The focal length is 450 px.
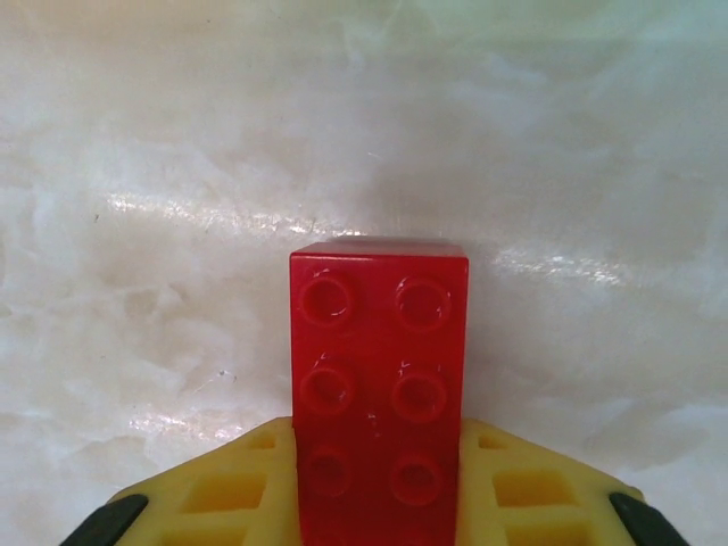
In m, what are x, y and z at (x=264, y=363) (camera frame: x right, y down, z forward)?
(-0.025, 0.021, 0.110)

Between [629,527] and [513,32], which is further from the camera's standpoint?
[513,32]

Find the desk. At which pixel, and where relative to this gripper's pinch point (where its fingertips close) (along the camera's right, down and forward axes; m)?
(171,137), offset (-0.046, -0.068, 0.010)

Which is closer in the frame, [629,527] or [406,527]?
[629,527]

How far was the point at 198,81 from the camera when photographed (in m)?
0.101

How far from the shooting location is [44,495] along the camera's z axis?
0.126 meters

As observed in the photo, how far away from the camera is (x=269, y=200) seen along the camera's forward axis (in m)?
0.103

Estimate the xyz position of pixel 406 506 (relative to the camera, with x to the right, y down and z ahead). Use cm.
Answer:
(0.8, 4.2, 8.1)

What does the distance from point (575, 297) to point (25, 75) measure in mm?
138

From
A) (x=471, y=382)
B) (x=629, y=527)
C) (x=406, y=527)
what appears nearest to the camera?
(x=629, y=527)

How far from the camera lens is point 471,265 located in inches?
3.92

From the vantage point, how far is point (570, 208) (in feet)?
0.311

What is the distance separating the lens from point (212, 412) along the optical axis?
0.114 metres

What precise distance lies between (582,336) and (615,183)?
0.033 metres

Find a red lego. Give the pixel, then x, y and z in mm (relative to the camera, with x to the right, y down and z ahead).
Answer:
(378, 341), at (2, 11, 79)

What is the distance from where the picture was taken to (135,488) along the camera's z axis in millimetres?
65

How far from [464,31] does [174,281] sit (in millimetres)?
87

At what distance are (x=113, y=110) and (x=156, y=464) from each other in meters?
0.091

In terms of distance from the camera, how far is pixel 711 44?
8.7 centimetres
